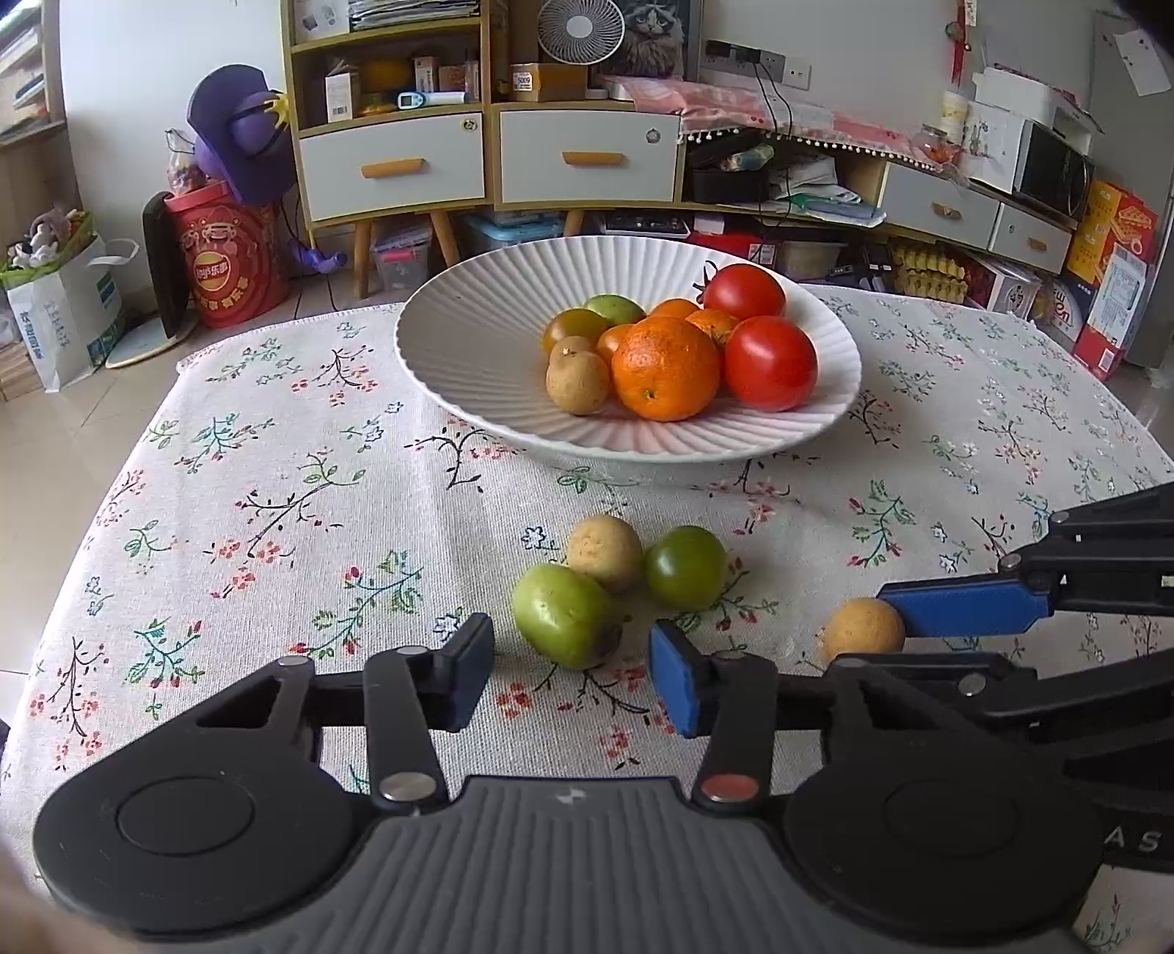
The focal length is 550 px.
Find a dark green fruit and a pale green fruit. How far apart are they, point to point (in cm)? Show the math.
Dark green fruit: at (687, 567), depth ≈ 15.9 cm
Pale green fruit: at (567, 615), depth ≈ 14.5 cm
Gap across the image ≈ 3.7 cm
Depth gap = 15.9 - 14.5 = 1.4 cm
Straight-line distance = √(gap across the image² + depth gap²) = √(3.7² + 1.4²) = 4.0 cm
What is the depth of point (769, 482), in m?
0.209
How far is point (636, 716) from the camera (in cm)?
14.5
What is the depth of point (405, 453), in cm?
21.8
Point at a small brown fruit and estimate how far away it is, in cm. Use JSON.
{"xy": [861, 630], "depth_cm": 13.0}
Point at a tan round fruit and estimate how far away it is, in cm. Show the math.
Position in the image: (606, 552)
Opposite edges: (572, 530), (642, 570)
Apparent span = √((642 - 572)² + (570 - 530)²) = 81 px
Real span ≈ 2.5 cm
Distance from the camera = focal length · real span / apparent span = 550 · 2.5 / 81 = 17.0 cm
